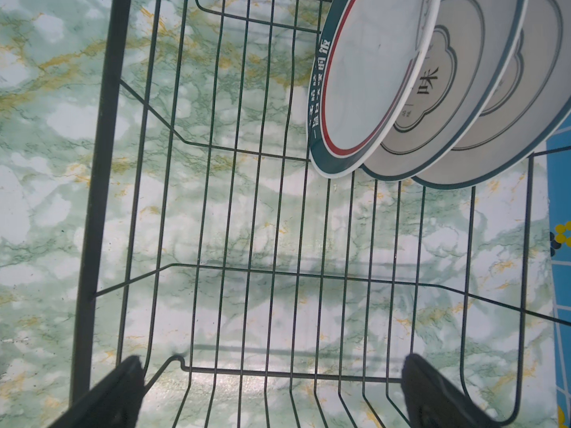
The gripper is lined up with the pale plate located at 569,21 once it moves 19 cm to the right and 12 cm up.
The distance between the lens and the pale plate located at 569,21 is 17 cm.
